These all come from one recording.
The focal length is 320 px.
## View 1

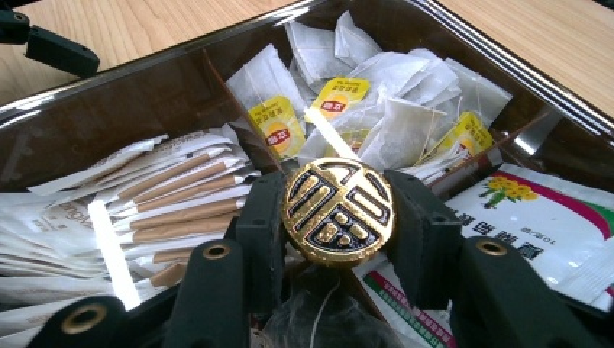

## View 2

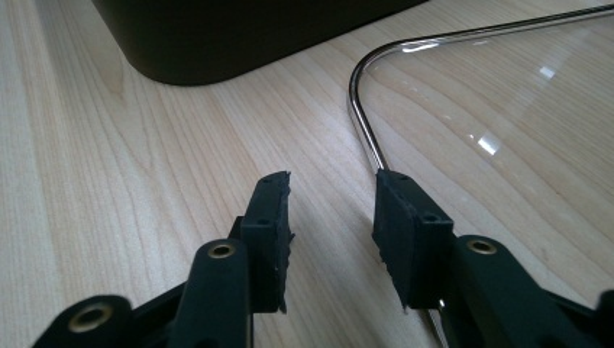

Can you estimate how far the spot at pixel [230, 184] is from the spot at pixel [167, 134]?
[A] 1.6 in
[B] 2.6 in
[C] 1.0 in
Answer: [A]
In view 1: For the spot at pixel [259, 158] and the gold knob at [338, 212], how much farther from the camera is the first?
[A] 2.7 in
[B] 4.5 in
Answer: [A]
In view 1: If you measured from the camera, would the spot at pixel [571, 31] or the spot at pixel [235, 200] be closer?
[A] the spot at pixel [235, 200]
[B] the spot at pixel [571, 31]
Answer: [A]
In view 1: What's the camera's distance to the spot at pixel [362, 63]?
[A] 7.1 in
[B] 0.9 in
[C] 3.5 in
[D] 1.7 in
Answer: [A]
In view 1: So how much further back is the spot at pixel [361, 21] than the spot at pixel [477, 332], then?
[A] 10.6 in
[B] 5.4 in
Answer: [B]
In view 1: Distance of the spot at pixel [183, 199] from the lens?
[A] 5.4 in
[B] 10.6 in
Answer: [A]
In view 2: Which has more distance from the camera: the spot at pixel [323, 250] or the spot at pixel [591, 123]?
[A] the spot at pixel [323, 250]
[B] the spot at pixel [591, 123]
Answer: [B]
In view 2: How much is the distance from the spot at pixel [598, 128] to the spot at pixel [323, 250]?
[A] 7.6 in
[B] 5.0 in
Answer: [B]
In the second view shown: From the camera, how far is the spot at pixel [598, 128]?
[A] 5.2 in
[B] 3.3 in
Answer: [A]
